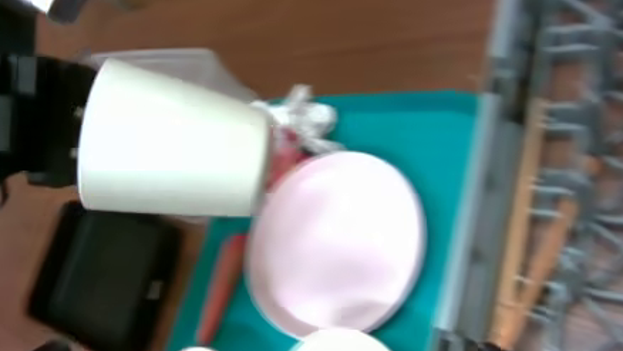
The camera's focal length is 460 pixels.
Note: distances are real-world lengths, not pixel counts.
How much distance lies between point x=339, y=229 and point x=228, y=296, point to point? about 5.8 in
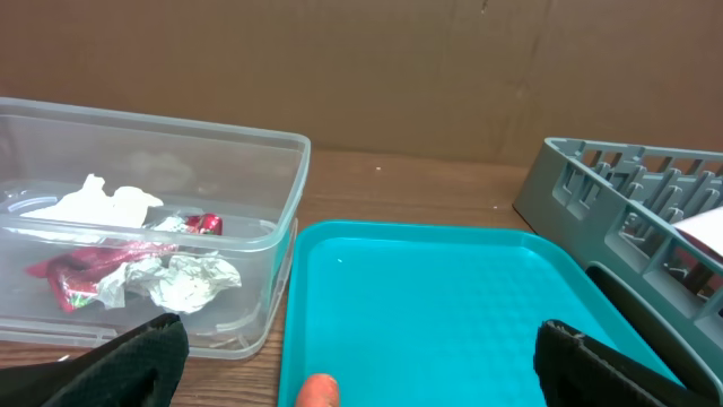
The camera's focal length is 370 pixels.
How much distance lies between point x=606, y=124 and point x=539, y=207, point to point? about 12.0 in
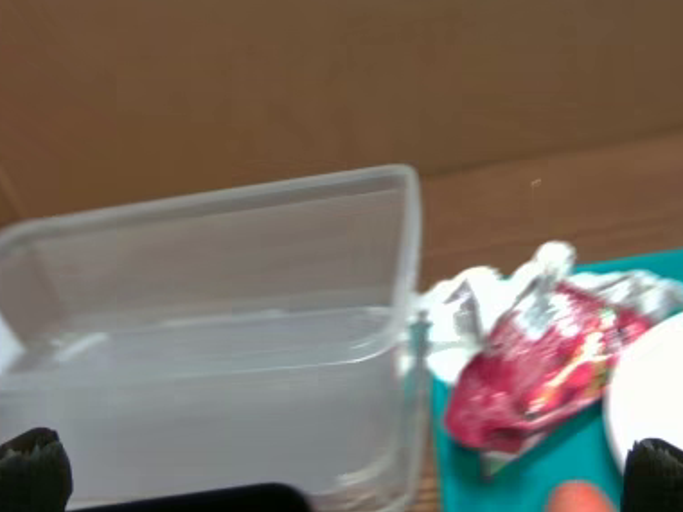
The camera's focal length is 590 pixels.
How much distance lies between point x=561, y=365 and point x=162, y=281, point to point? about 11.5 in
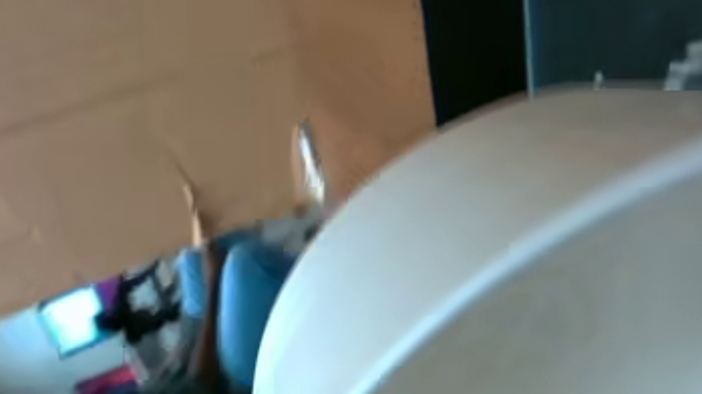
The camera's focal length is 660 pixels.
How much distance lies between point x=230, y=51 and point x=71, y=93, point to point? about 4.8 in
